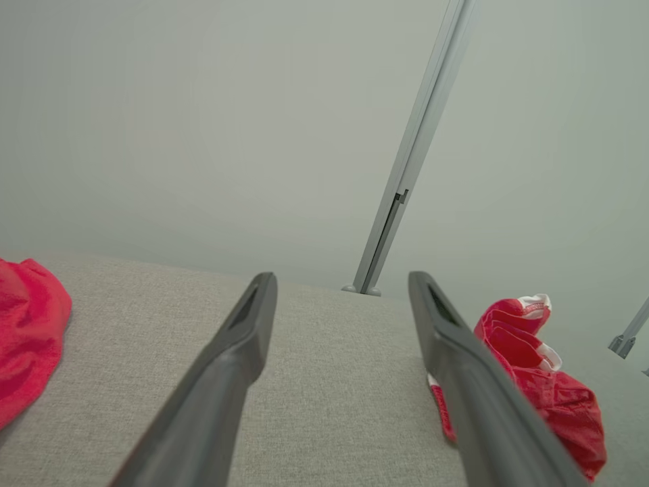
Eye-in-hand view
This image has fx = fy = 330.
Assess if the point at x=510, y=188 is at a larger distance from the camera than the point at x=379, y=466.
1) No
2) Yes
2
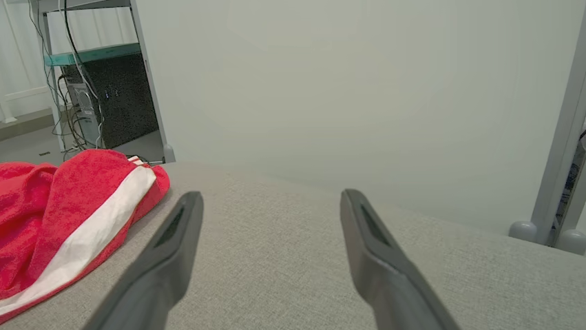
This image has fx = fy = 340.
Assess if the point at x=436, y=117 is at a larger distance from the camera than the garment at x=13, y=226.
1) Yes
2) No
1
